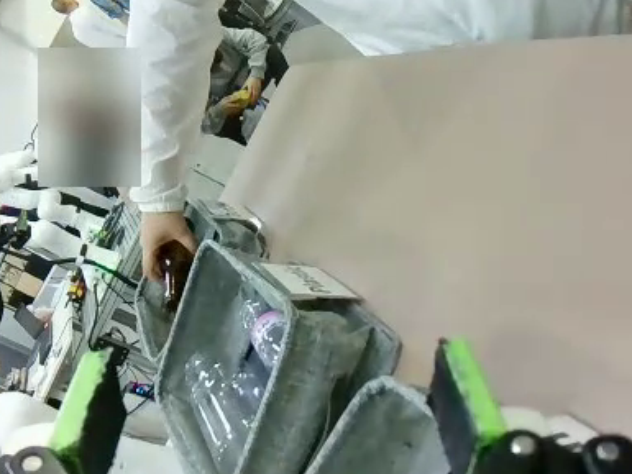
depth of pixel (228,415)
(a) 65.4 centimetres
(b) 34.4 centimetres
(a) 65.4 centimetres
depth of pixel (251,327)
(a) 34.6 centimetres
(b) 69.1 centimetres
(b) 69.1 centimetres
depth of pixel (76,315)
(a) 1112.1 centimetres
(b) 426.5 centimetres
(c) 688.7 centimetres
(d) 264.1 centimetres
(d) 264.1 centimetres
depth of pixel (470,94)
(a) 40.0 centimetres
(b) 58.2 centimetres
(b) 58.2 centimetres
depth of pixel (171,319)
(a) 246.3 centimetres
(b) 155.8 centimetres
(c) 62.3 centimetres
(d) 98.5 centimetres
(d) 98.5 centimetres
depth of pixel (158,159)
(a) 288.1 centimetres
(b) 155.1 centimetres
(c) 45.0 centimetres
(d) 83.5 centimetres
(d) 83.5 centimetres
